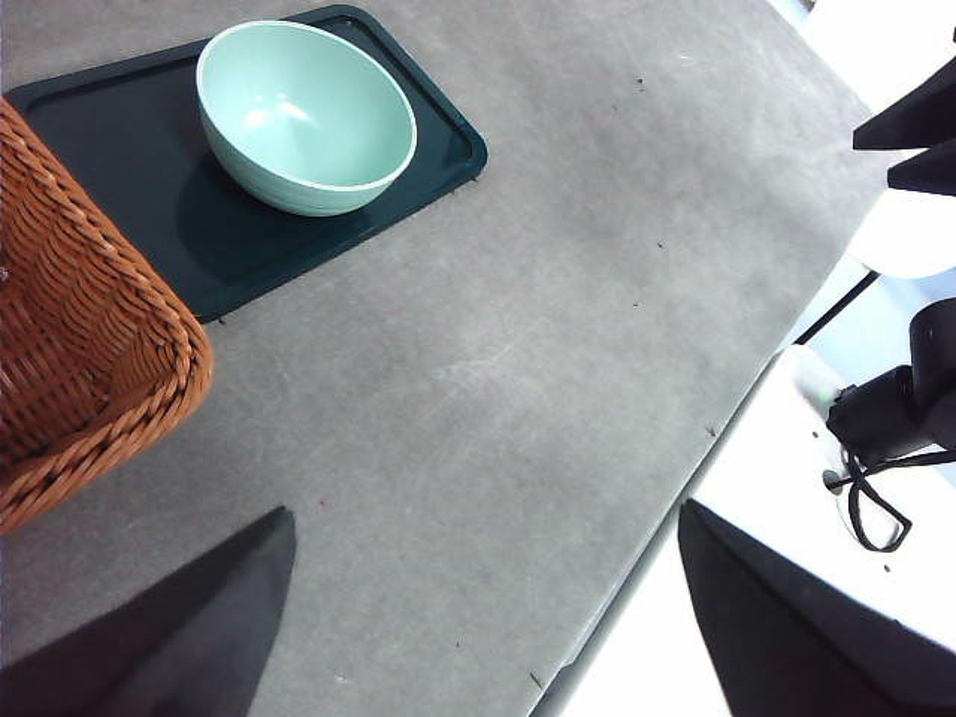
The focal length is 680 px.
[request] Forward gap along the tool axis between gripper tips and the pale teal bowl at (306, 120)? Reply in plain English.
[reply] The approach-axis offset between the TCP and the pale teal bowl at (306, 120) is 36.3 cm.
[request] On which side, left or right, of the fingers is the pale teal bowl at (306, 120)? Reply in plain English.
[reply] Relative to my fingers, the pale teal bowl at (306, 120) is on my left.
